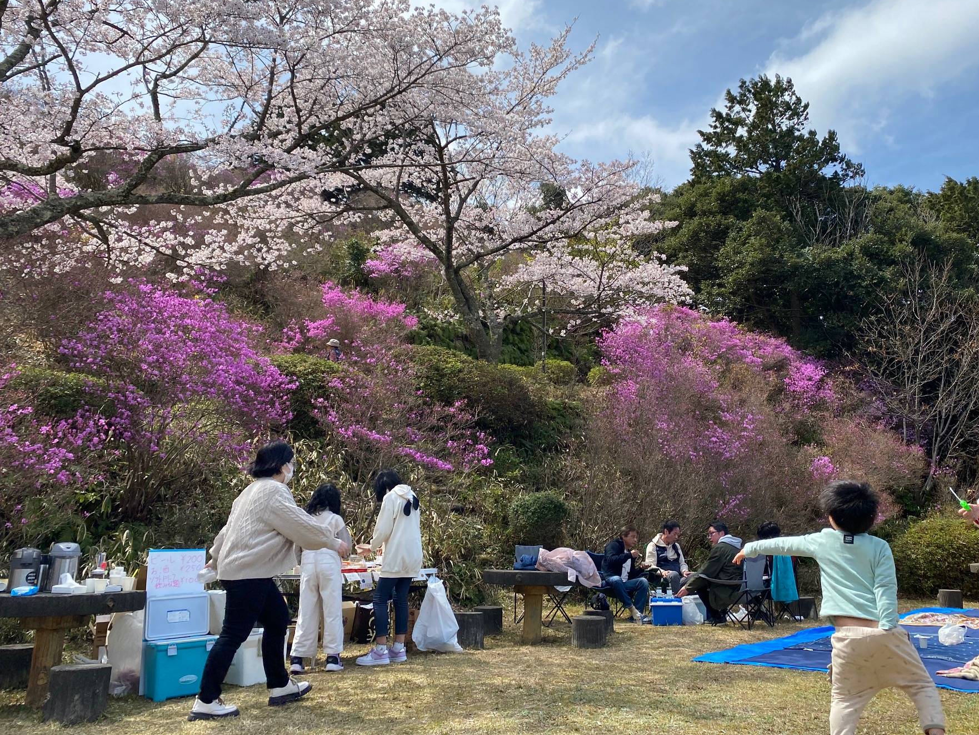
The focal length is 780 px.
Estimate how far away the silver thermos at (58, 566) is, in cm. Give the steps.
Edge pixels: (62, 542), (50, 591)
True size across the view ~ 25.8 cm
Apparent size = sqrt((62 - 50)**2 + (591 - 542)**2) = 50 px
Distance from the camera = focal length * true size / apparent size = 780 * 25.8 / 50 = 402.5 cm
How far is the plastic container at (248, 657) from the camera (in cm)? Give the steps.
Edge pixels: (253, 629), (253, 685)
True size across the view ~ 32.1 cm
Apparent size = 685 - 629 = 56 px
Distance from the camera = focal length * true size / apparent size = 780 * 32.1 / 56 = 447.1 cm
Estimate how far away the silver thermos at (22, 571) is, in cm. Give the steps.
Edge pixels: (24, 547), (24, 585)
True size across the view ~ 19.0 cm
Apparent size = 585 - 547 = 38 px
Distance from the camera = focal length * true size / apparent size = 780 * 19.0 / 38 = 390.0 cm
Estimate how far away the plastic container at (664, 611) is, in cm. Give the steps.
Edge pixels: (650, 609), (683, 609)
True size across the view ~ 31.4 cm
Apparent size = 683 - 650 = 33 px
Distance from the camera = focal length * true size / apparent size = 780 * 31.4 / 33 = 742.2 cm
